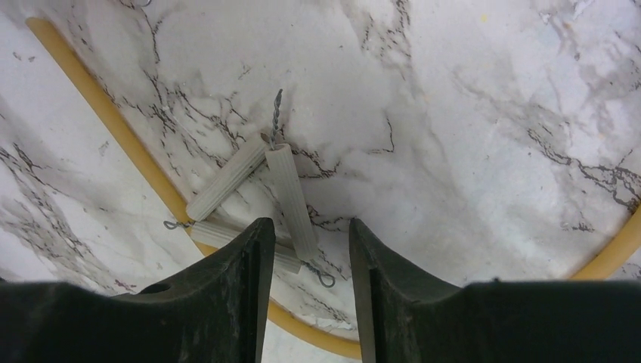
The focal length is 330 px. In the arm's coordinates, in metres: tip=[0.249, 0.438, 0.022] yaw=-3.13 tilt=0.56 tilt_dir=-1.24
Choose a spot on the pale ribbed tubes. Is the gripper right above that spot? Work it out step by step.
Pale ribbed tubes: at (291, 193)
Going straight down, the gripper lands at: (311, 224)
Gap right in the image ≈ -0.008 m
Gap up in the image ≈ 0.015 m
Image right, in the arm's axes = (cos(yaw), sin(yaw)) = (cos(-3.13), sin(-3.13)) = (-1.000, -0.012)
Image up, in the arm's axes = (-sin(yaw), cos(yaw)) = (0.012, -1.000)
Move = gap right * image right + gap up * image up = -0.008 * (-1.000, -0.012) + 0.015 * (0.012, -1.000) = (0.008, -0.015) m
Goal = tip + move = (0.249, 0.438) + (0.008, -0.015) = (0.257, 0.423) m
Distance to move = sqrt(0.008^2 + (-0.015)^2) = 0.017 m
Lined up (within 0.02 m)? 0.017 < 0.02, so yes
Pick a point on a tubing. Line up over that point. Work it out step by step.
Tubing: at (128, 144)
Going straight down, the gripper lands at: (311, 224)
Gap right in the image ≈ -0.088 m
Gap up in the image ≈ 0.034 m
Image right, in the arm's axes = (cos(yaw), sin(yaw)) = (cos(-3.13), sin(-3.13)) = (-1.000, -0.012)
Image up, in the arm's axes = (-sin(yaw), cos(yaw)) = (0.012, -1.000)
Move = gap right * image right + gap up * image up = -0.088 * (-1.000, -0.012) + 0.034 * (0.012, -1.000) = (0.088, -0.033) m
Goal = tip + move = (0.249, 0.438) + (0.088, -0.033) = (0.337, 0.405) m
Distance to move = sqrt(0.088^2 + (-0.033)^2) = 0.094 m
Lined up before the move (within 0.02 m)? 0.094 >= 0.02, so no
